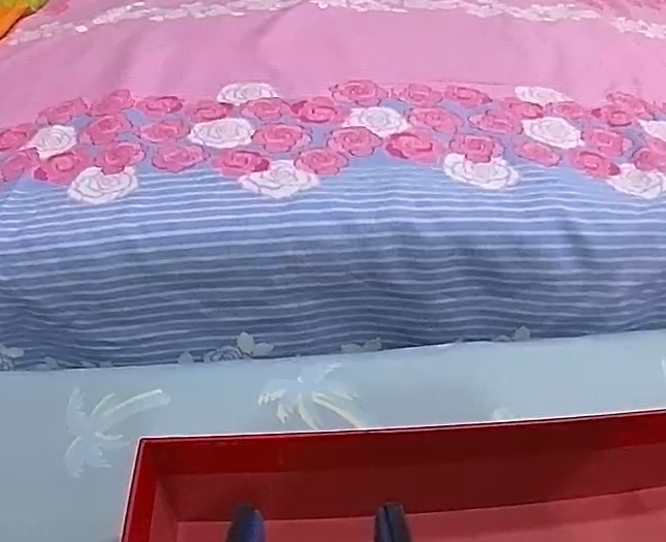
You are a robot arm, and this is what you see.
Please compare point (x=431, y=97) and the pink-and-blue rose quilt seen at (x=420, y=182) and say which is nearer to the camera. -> the pink-and-blue rose quilt seen at (x=420, y=182)
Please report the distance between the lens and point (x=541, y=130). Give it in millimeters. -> 366 mm
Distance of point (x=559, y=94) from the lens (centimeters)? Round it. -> 41 cm
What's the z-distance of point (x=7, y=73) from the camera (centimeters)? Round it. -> 46 cm
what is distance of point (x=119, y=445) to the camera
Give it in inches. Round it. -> 9 in
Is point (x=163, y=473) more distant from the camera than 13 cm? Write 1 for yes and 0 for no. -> 1
